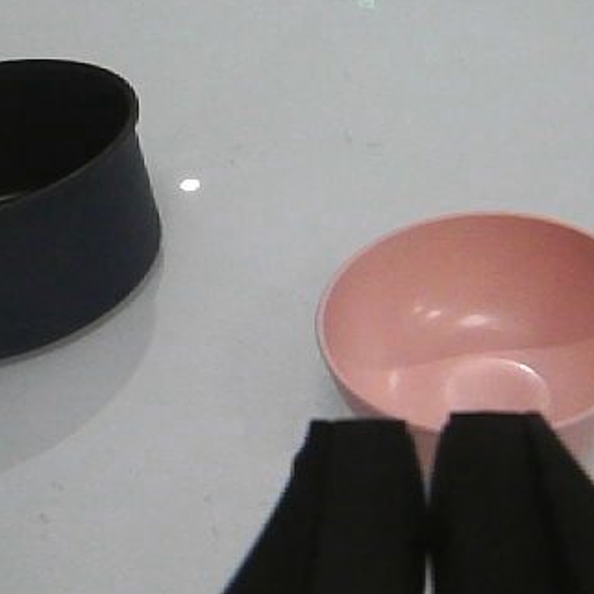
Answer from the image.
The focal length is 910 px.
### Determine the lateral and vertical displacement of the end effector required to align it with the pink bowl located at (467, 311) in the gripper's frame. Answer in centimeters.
2.3 centimeters to the right / 10.7 centimeters down.

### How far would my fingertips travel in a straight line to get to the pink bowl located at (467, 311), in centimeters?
29.9 centimeters.

